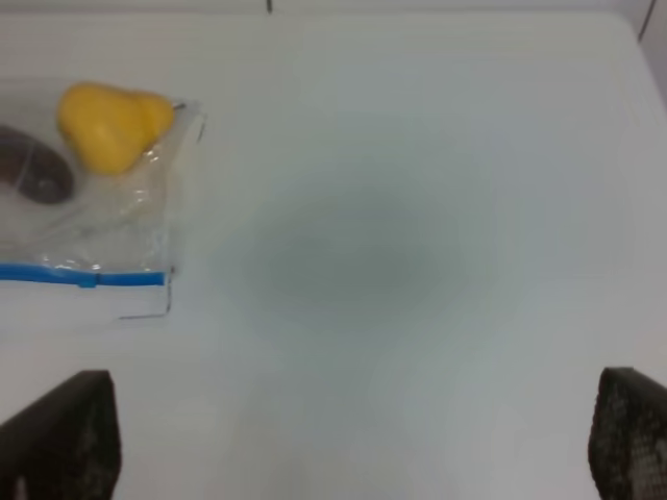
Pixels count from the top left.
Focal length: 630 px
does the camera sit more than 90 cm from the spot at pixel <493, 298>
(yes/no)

no

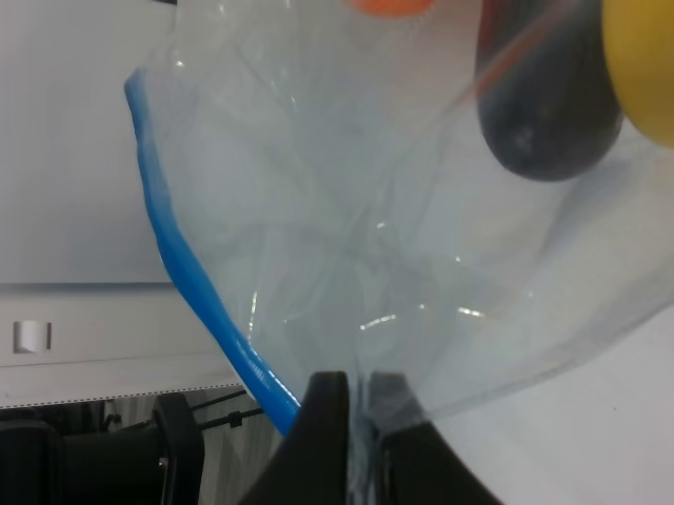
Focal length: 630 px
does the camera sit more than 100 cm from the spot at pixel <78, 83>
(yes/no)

no

